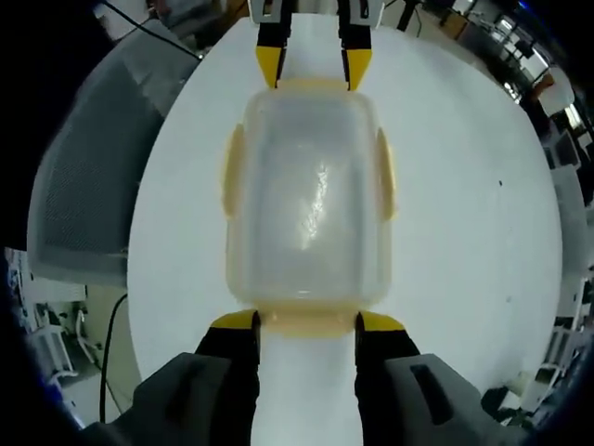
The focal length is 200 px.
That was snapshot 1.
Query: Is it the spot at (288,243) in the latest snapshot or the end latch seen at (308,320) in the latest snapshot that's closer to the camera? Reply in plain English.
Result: The closer one is the end latch seen at (308,320) in the latest snapshot.
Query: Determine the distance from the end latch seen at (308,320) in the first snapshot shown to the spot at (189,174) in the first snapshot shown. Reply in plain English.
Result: Around 8 inches.
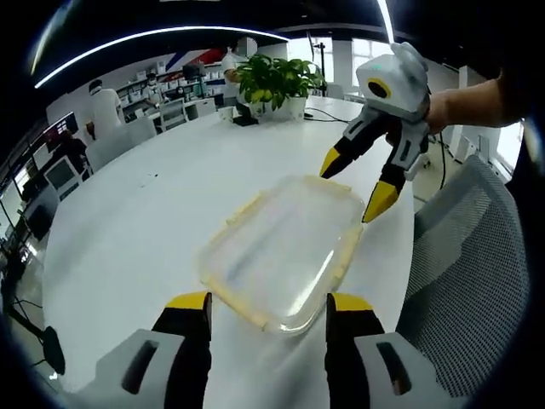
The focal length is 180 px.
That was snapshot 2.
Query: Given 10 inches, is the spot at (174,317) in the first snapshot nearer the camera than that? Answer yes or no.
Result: Yes.
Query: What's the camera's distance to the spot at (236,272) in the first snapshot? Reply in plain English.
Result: Roughly 7 inches.
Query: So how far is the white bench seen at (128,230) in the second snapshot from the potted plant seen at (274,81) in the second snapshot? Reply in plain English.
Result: Somewhere around 28 inches.
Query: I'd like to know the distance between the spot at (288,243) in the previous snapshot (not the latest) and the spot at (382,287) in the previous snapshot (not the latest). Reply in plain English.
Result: Just about 4 inches.
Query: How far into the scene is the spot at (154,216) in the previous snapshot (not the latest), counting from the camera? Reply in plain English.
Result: Its depth is about 8 inches.
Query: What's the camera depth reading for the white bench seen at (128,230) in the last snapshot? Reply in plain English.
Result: It's about 11 inches away.
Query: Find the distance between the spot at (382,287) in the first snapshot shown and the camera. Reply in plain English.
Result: Roughly 7 inches from the viewpoint.
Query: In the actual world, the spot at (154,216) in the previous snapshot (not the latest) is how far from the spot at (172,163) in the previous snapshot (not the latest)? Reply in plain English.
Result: Estimated: 3 inches.
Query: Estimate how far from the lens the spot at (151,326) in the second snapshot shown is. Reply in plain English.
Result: 6 inches.
